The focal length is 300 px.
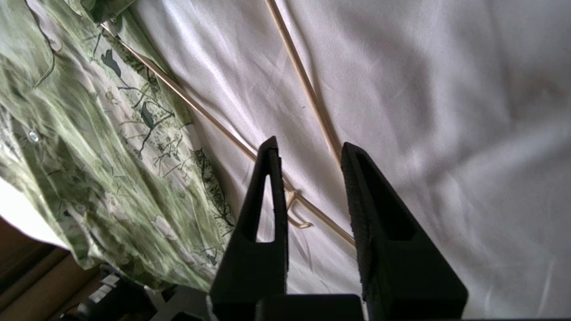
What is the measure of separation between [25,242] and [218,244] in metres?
1.49

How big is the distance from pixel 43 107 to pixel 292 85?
276mm

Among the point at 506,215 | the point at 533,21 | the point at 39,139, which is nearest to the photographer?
the point at 533,21

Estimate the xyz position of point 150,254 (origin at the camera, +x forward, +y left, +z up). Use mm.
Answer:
(419, 187, -130)

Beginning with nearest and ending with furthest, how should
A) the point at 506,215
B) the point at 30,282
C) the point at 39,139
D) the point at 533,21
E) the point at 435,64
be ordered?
the point at 533,21, the point at 435,64, the point at 506,215, the point at 39,139, the point at 30,282

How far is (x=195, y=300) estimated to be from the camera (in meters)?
0.52

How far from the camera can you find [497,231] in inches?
6.07

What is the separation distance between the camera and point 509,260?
0.16 m

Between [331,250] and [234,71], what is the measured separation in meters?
0.14

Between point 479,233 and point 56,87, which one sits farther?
point 56,87

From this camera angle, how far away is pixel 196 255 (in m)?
0.34

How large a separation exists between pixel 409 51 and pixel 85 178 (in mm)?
392

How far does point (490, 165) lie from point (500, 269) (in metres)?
0.08

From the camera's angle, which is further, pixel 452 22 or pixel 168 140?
pixel 168 140

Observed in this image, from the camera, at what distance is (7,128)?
36.2cm

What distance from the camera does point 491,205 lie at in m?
0.14

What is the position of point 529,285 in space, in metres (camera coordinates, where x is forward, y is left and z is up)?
(0.169, -0.141, -0.073)

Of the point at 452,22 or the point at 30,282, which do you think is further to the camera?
the point at 30,282

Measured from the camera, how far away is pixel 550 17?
9.5cm

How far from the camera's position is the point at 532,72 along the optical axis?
105mm

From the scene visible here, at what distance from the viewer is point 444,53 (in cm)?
11.4

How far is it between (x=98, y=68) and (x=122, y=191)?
0.496ft

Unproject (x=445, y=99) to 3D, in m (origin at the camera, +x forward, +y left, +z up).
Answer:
(0.124, -0.067, 0.026)
